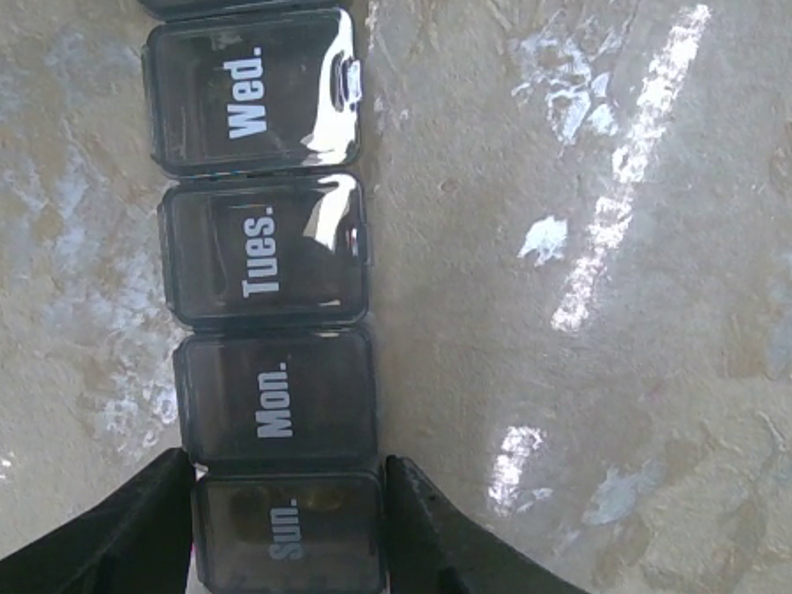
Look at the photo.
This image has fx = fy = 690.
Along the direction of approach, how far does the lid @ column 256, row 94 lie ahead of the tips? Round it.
4 centimeters
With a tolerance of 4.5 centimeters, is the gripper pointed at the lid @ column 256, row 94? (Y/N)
N
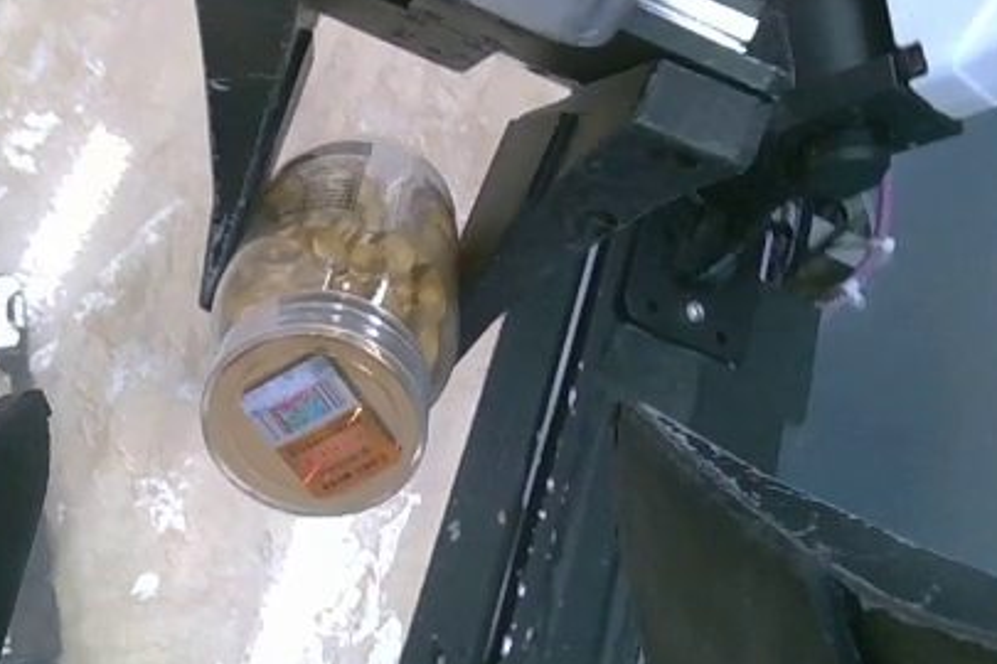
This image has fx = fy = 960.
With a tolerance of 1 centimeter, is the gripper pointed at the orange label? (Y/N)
N
